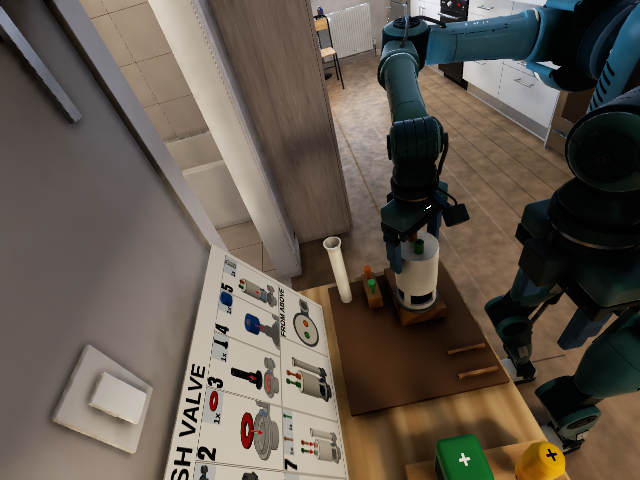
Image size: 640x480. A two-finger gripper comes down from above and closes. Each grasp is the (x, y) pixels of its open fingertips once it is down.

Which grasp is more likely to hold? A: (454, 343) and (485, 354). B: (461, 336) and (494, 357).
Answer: B

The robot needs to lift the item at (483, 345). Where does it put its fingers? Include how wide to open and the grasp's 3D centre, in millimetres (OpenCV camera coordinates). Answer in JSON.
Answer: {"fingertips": [[463, 335], [475, 362]], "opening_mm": 54, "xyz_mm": [280, 204, 583]}

